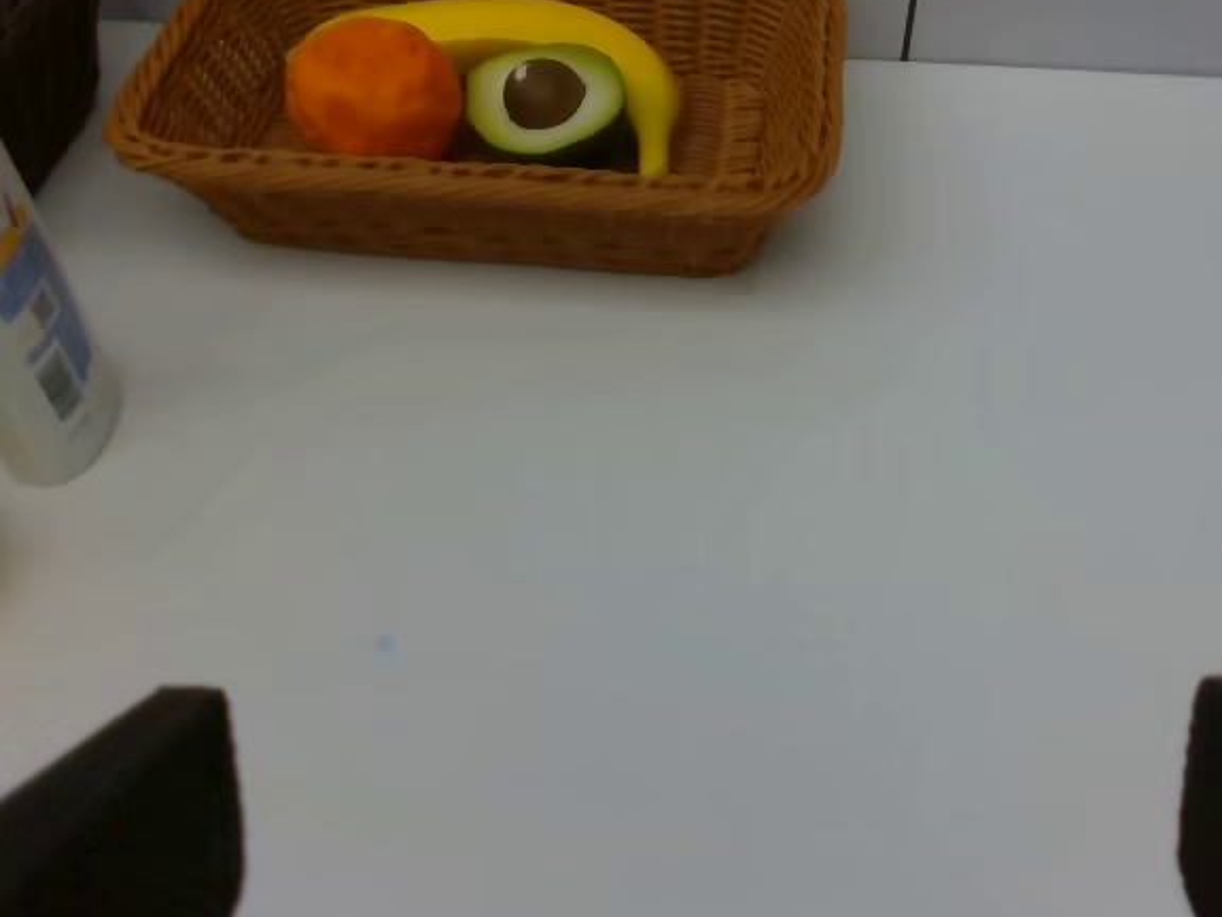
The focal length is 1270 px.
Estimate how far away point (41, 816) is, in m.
0.090
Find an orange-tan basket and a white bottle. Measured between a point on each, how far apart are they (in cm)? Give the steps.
Orange-tan basket: pixel (743, 160), depth ≈ 61.4 cm
White bottle: pixel (45, 364), depth ≈ 45.2 cm
Gap in the image plane ≈ 27.5 cm
Depth gap = 61.4 - 45.2 = 16.2 cm
Total distance = sqrt(gap in the image plane^2 + depth gap^2) = sqrt(27.5^2 + 16.2^2) = 31.9 cm
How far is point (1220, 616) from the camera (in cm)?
44.3
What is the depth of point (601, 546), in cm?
46.3
